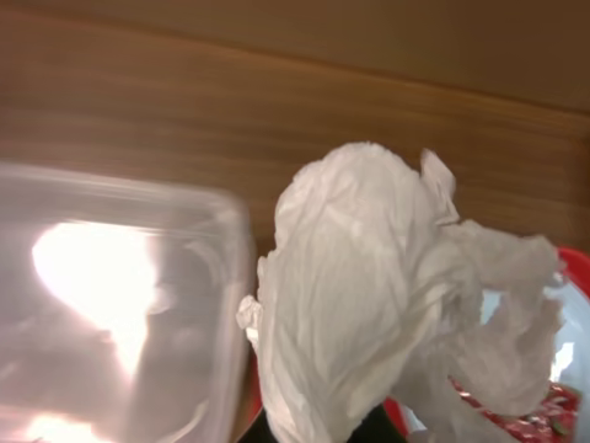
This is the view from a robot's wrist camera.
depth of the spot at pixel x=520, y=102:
36.4 centimetres
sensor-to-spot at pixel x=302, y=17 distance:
31.0 centimetres
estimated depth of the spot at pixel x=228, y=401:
29.6 centimetres
